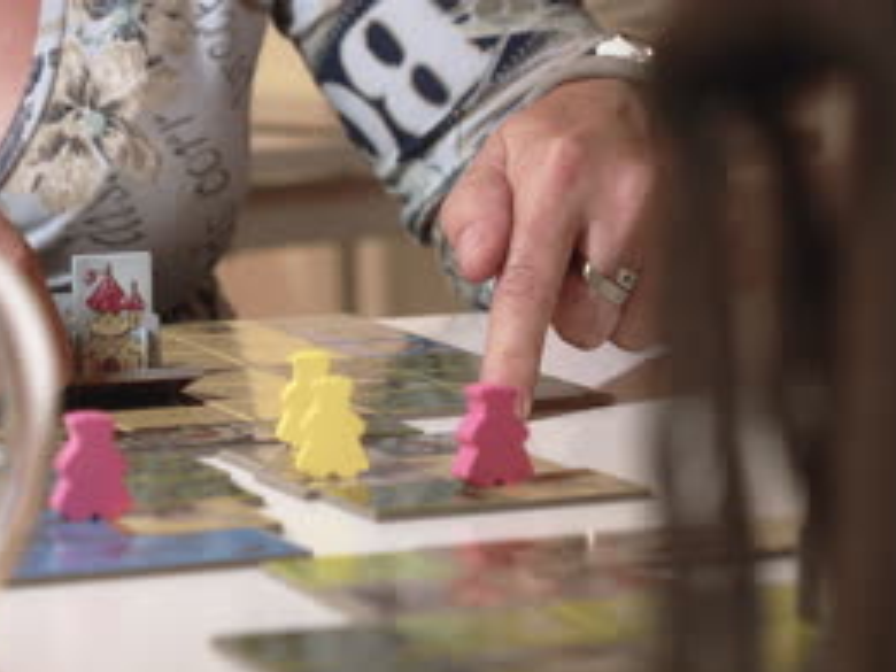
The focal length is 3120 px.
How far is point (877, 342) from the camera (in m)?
0.593
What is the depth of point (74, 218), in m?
1.420
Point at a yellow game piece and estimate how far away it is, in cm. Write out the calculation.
Position in the image: (332, 432)
Edges: (332, 377), (332, 473)
Span in the image = 473 - 377 = 96 px
Physical span ≈ 3.0 cm
Distance from the camera = focal length · physical span / span in the image = 3120 · 3.0 / 96 = 97.5 cm
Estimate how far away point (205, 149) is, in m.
1.491
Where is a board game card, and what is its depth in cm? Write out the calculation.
Position in the image: (112, 311)
Edges: (112, 253), (112, 370)
Span in the image = 370 - 253 = 117 px
Physical span ≈ 4.3 cm
Distance from the camera = focal length · physical span / span in the image = 3120 · 4.3 / 117 = 114.7 cm
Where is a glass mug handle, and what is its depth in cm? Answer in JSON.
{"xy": [15, 429], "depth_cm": 68.1}
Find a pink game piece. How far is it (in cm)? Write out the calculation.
Position in the image: (91, 470)
Edges: (87, 411), (91, 518)
Span in the image = √((91 - 87)² + (518 - 411)²) = 107 px
Physical span ≈ 3.1 cm
Distance from the camera = focal length · physical span / span in the image = 3120 · 3.1 / 107 = 90.4 cm
